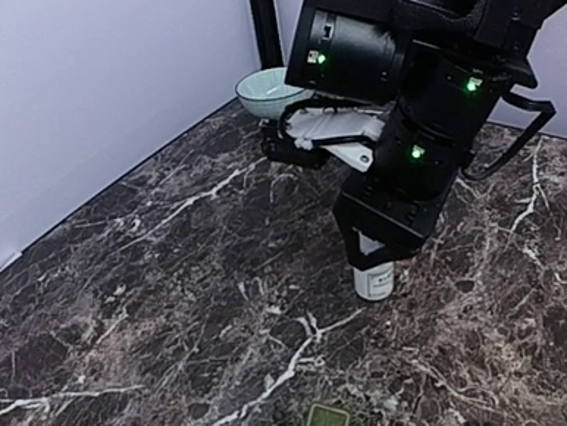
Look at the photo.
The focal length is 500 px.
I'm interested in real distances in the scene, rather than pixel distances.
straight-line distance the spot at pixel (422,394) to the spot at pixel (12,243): 51.3 centimeters
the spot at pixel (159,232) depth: 55.4 centimeters
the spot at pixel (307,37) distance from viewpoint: 24.7 centimeters
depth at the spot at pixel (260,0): 80.4 centimeters
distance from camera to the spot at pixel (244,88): 69.5 centimeters
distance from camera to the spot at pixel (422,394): 34.7 centimeters
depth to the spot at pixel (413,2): 23.5 centimeters
